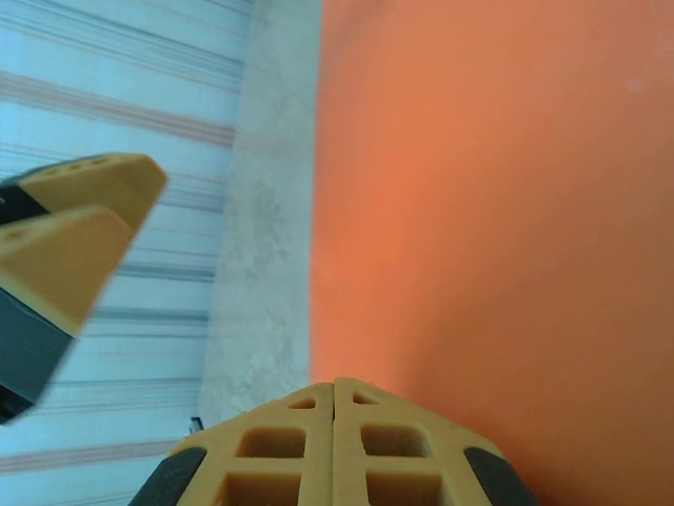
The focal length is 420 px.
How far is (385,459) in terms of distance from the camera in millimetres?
61

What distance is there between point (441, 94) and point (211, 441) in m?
0.096

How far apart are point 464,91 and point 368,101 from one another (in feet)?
0.160

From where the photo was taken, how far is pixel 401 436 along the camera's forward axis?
0.238ft

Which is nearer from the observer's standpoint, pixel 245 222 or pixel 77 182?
pixel 77 182

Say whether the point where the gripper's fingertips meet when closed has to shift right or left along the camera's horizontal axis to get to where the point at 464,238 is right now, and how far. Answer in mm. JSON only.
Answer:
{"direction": "right", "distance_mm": 30}

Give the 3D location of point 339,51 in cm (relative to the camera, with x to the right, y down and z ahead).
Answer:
(0.2, -8.2, 17.1)

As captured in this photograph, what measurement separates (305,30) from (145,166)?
0.282 meters

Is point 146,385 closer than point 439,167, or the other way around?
point 439,167

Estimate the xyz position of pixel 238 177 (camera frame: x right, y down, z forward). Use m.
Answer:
(-0.134, -0.101, 0.577)

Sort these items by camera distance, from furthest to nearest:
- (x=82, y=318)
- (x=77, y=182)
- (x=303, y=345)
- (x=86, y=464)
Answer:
(x=86, y=464), (x=303, y=345), (x=77, y=182), (x=82, y=318)

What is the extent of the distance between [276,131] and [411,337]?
15.07 inches

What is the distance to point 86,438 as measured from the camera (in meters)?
0.639

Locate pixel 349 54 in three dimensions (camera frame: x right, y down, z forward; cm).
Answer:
(0.6, -7.7, 16.3)

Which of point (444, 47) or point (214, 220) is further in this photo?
point (214, 220)

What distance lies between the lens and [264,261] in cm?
44.2

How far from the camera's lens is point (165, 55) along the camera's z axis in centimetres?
59.9

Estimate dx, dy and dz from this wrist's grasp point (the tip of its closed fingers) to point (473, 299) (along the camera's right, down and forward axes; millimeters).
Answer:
(31, -23, 0)

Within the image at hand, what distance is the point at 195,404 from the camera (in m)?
0.705

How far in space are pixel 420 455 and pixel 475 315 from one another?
35 mm

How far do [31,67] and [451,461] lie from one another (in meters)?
0.678

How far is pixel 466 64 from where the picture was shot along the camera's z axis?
3.99 inches

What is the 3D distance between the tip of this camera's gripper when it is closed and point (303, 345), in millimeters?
251

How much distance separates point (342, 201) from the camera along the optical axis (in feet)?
0.505

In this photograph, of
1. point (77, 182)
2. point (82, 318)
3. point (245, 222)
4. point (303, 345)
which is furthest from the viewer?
point (245, 222)

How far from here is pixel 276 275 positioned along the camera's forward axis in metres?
0.409

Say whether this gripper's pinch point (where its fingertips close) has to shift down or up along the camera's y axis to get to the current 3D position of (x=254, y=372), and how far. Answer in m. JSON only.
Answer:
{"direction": "down", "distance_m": 0.095}
